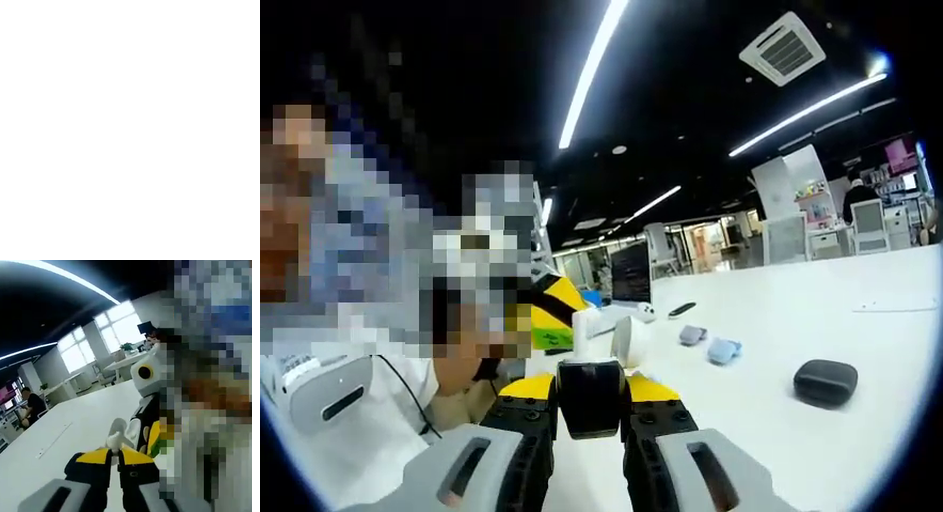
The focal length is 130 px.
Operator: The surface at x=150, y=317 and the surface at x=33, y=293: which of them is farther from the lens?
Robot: The surface at x=150, y=317 sits farther back.
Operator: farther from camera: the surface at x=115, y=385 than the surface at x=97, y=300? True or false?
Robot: false
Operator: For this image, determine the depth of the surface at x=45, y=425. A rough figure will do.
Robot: It's 0.8 m away.
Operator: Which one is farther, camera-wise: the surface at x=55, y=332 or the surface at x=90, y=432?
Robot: The surface at x=55, y=332, I'd say.
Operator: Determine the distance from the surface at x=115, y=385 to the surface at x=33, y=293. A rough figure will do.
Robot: Looks like 2.5 m.
